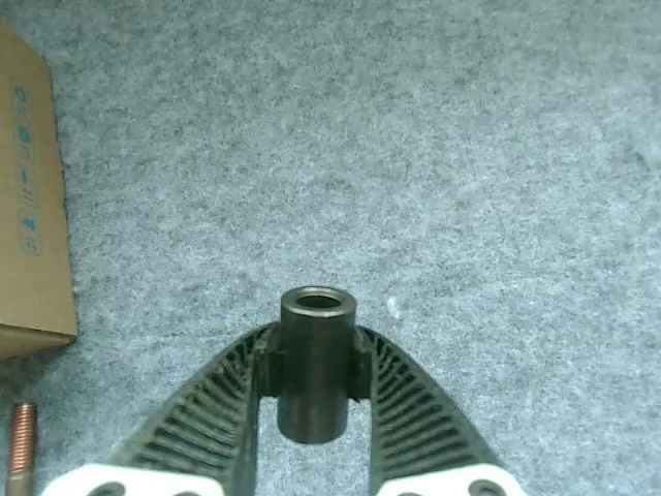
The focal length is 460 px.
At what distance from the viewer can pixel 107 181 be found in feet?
0.757

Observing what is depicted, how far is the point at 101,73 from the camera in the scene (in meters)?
0.249

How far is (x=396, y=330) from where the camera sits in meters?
0.199

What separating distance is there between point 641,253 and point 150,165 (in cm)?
22.9

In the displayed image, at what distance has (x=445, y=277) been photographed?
0.203 m

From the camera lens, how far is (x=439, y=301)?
0.201m

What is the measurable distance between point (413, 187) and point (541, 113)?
0.232 feet

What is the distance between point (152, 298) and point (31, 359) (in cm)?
6.0

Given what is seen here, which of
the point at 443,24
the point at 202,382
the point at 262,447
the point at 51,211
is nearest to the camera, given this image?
the point at 202,382

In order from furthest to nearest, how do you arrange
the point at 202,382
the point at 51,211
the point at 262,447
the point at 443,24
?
the point at 443,24 → the point at 51,211 → the point at 262,447 → the point at 202,382

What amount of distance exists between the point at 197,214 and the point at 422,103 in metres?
0.121

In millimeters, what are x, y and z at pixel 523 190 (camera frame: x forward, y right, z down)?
(211, 82, -26)

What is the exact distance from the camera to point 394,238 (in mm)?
210

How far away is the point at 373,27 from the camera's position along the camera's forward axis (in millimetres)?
242

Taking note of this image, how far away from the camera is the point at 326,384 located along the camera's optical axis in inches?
4.57

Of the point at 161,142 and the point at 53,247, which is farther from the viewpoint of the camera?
the point at 161,142

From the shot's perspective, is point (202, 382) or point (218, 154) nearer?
point (202, 382)

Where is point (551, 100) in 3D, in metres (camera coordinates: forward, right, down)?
(0.222, 0.099, -0.070)

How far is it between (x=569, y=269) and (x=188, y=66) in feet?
0.692

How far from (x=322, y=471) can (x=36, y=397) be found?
0.426 feet

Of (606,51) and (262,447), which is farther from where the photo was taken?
(606,51)

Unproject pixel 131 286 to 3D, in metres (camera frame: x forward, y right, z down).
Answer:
(0.215, -0.097, 0.018)

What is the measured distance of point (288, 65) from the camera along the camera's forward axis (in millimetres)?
240
